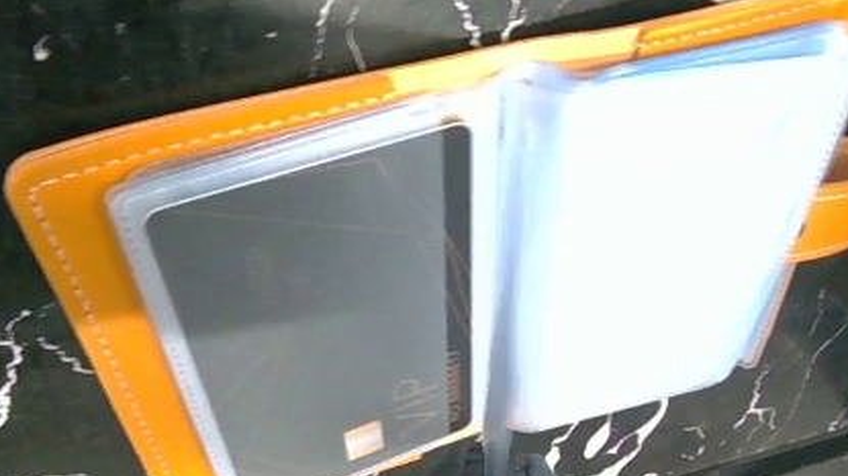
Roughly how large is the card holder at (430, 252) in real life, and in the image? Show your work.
Real size: about 14.3 cm
Edge pixels: (85, 350), (827, 164)
Size in the image = sqrt((827 - 85)^2 + (350 - 164)^2) = 765 px
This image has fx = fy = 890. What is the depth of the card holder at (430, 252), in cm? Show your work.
Distance from the camera = focal length * real size / size in the image = 890 * 14.3 / 765 = 16.6 cm
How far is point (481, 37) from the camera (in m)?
0.143
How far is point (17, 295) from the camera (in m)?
0.141
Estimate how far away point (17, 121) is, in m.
0.121
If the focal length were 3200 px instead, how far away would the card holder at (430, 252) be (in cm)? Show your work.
Distance from the camera = focal length * real size / size in the image = 3200 * 14.3 / 765 = 59.8 cm
